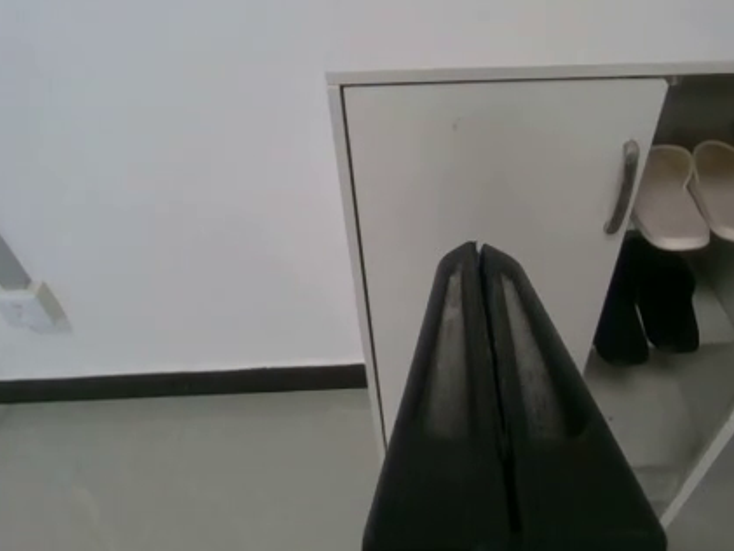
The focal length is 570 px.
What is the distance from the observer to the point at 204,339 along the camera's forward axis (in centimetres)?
96.5

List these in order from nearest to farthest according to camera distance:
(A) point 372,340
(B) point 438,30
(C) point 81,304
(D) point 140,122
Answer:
(B) point 438,30 → (A) point 372,340 → (D) point 140,122 → (C) point 81,304

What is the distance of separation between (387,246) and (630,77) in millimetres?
219

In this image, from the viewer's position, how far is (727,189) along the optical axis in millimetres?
547

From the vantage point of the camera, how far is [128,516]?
920 mm

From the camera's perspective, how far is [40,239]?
2.709 ft

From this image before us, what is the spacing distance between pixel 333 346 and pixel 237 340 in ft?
0.51

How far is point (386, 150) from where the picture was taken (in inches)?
16.16

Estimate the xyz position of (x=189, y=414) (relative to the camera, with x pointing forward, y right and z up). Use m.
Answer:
(1.030, -0.305, -0.241)

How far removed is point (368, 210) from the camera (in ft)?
1.47

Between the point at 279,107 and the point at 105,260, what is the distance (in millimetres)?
361

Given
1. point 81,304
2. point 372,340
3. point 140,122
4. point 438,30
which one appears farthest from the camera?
point 81,304

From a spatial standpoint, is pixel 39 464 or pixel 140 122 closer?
pixel 140 122

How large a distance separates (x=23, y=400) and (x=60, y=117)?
1.973 ft

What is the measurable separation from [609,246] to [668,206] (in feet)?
0.39

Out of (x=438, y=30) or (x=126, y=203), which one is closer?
(x=438, y=30)

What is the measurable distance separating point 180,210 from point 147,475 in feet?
1.51

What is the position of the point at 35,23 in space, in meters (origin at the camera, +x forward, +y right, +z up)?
(0.631, -0.335, 0.257)

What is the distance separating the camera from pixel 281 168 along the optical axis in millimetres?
733

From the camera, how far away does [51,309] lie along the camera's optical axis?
2.981 ft

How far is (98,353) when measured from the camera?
992 mm

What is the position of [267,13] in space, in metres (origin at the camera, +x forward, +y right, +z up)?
(0.611, -0.101, 0.270)

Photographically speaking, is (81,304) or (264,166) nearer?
(264,166)
